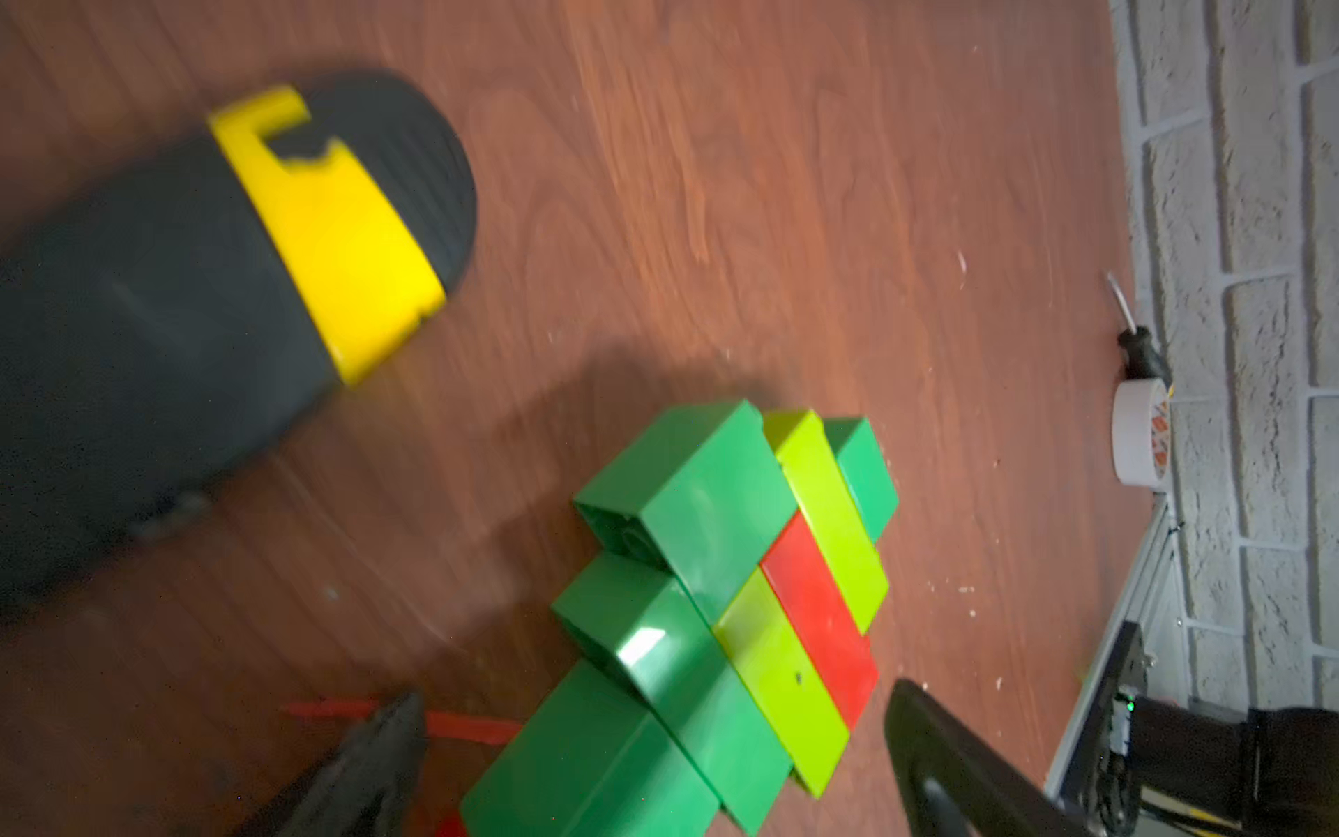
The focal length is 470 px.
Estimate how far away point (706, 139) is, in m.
0.147
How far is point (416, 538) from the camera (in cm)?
9.9
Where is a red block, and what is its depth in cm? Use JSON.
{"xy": [797, 570], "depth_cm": 11.3}
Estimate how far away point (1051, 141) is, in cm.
32.3
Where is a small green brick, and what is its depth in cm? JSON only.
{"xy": [630, 617], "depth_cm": 9.2}
